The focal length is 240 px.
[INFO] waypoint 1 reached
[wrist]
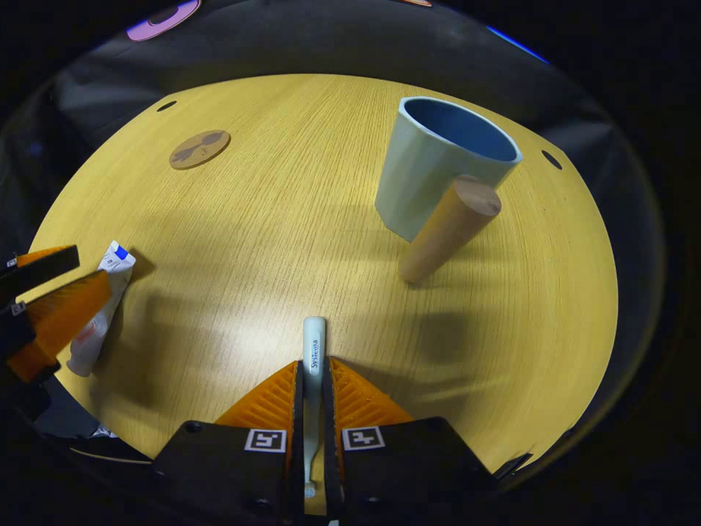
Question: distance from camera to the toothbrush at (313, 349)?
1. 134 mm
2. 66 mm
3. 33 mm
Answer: 1. 134 mm

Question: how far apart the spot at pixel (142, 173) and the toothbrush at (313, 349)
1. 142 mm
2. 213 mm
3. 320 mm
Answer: 3. 320 mm

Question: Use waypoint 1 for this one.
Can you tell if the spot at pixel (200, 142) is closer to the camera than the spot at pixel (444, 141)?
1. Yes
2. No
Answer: 2. No

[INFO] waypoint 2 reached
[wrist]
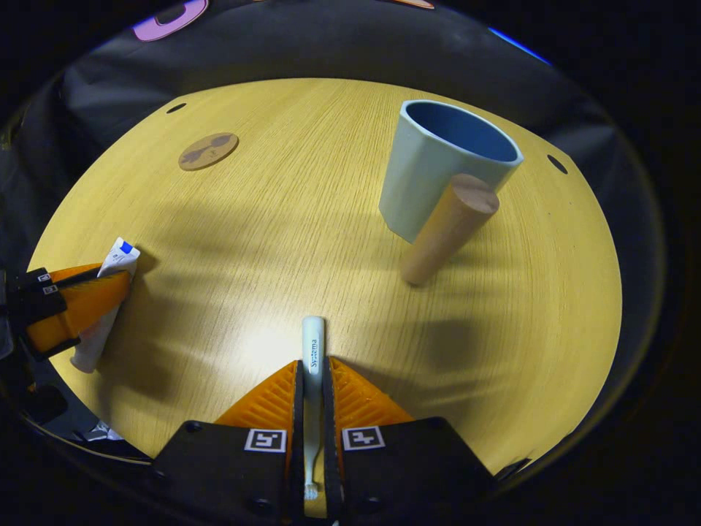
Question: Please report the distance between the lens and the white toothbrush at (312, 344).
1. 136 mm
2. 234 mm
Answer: 1. 136 mm

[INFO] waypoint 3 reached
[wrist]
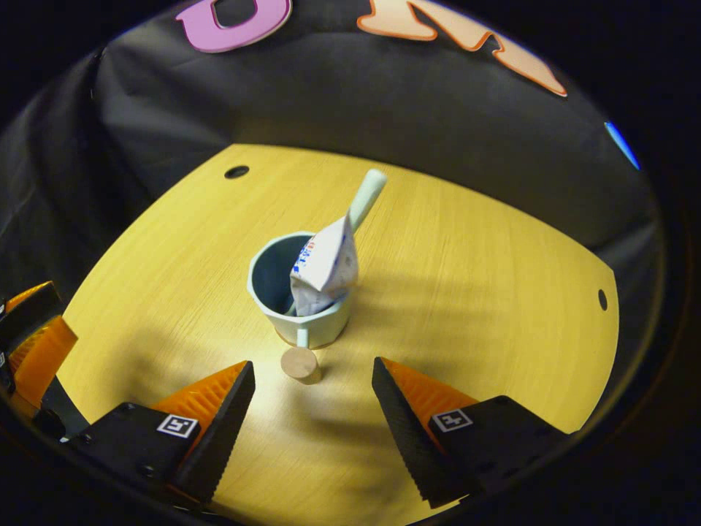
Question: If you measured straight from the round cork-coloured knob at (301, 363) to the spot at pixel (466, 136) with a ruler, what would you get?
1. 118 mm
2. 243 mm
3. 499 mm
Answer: 3. 499 mm

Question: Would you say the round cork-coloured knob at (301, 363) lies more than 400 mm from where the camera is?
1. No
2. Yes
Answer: 1. No

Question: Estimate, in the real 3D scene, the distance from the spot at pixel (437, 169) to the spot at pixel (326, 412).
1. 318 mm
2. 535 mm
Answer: 2. 535 mm

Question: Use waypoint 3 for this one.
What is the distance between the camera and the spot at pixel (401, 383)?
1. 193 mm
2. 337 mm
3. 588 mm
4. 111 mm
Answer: 4. 111 mm

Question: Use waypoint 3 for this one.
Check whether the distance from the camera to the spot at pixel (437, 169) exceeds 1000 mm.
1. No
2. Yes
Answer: 1. No

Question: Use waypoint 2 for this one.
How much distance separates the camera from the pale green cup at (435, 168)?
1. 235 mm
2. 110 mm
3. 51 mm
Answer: 2. 110 mm

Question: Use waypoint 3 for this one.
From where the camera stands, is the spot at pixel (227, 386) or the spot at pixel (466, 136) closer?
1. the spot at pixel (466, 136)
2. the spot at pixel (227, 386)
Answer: 2. the spot at pixel (227, 386)

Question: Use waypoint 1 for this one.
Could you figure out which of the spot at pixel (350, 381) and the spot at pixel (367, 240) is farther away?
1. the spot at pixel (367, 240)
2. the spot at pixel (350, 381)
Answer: 1. the spot at pixel (367, 240)

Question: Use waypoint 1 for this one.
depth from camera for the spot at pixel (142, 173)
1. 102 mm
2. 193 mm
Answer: 2. 193 mm

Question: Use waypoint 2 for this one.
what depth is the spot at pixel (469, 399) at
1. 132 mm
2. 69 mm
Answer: 1. 132 mm

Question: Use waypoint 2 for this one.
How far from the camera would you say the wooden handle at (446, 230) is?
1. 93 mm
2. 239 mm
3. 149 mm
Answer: 1. 93 mm

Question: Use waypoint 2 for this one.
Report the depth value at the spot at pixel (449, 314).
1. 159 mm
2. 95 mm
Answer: 1. 159 mm

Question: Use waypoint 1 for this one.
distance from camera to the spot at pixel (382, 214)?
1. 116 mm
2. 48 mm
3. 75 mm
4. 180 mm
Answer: 4. 180 mm

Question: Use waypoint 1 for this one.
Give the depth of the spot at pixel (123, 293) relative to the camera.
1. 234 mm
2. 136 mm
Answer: 2. 136 mm

